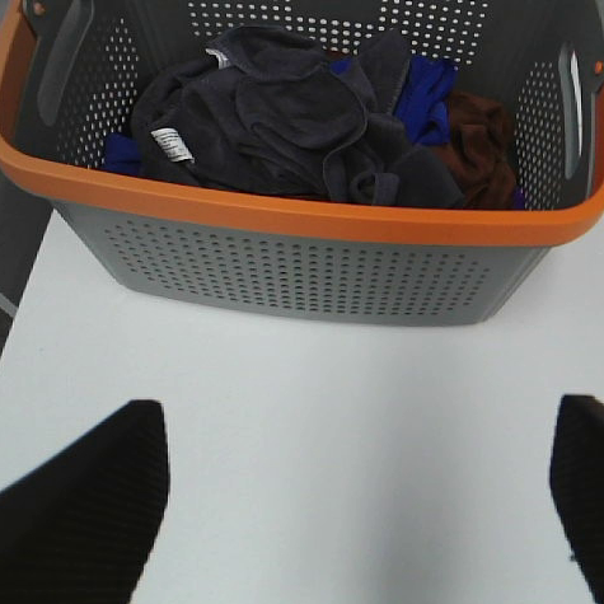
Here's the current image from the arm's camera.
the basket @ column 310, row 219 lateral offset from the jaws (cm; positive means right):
-2.3
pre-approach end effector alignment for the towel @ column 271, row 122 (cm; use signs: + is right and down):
(-6.1, -1.3)
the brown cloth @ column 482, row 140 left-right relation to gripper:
right
